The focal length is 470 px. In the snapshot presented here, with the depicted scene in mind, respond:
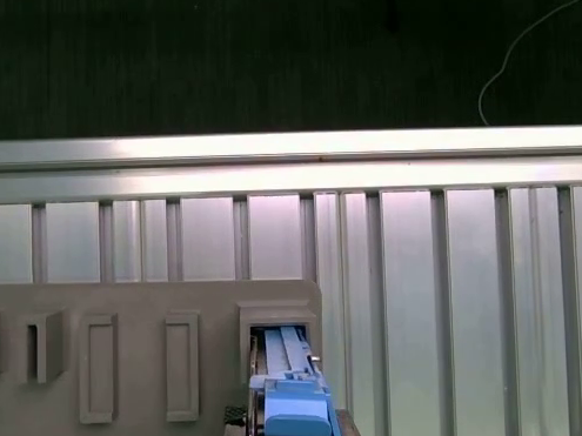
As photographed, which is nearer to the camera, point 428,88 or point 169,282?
point 169,282

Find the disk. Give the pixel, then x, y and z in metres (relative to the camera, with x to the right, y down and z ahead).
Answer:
[289, 418], at (0.000, 0.050, 0.115)

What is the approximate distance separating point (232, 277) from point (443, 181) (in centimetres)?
14.1

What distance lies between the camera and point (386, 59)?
114.9 cm

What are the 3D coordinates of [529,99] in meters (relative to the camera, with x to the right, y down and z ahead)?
(0.588, -0.293, 1.186)

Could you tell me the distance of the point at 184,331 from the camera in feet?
0.829

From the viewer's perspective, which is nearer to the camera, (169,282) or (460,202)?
(169,282)

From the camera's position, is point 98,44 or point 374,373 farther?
point 98,44

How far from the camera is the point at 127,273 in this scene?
0.874ft

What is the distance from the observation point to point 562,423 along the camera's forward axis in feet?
0.950

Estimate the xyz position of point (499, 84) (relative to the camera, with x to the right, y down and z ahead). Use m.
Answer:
(0.511, -0.330, 1.179)

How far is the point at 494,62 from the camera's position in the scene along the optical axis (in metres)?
1.180

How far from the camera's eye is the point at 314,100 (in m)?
1.127

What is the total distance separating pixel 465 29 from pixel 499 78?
0.478 feet

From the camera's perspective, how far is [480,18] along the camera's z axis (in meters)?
1.181

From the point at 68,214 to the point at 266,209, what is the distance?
116 millimetres

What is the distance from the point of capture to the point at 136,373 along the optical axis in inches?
10.10

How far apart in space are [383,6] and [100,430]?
115.2 cm
